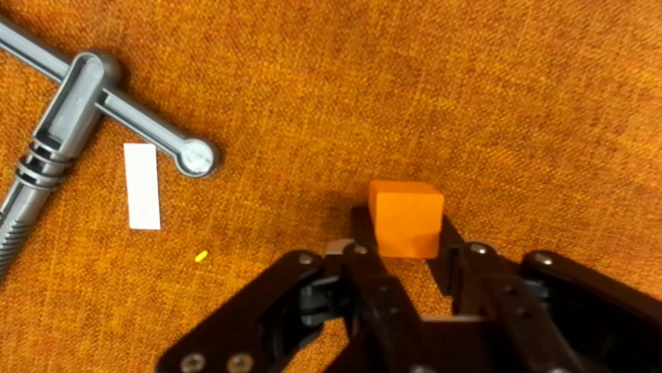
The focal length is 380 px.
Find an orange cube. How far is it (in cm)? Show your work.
Pixel: (405, 202)
Edge pixels: (372, 218), (441, 220)
Size in pixels = √((441 - 372)² + (220 - 218)²) = 69 px
True size ≈ 2.6 cm
Depth = focal length × true size / size in pixels = 380 × 2.6 / 69 = 14.3 cm
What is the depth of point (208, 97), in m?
0.159
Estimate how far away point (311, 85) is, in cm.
15.9
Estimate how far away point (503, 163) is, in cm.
16.4
